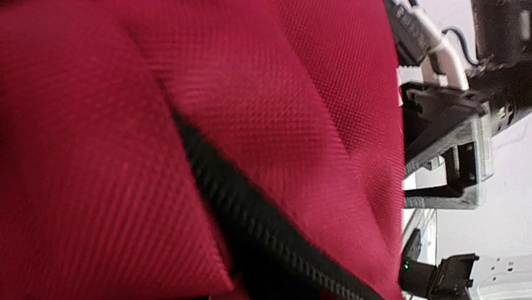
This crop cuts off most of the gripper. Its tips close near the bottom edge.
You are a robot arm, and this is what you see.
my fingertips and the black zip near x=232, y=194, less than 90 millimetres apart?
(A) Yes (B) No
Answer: (A) Yes
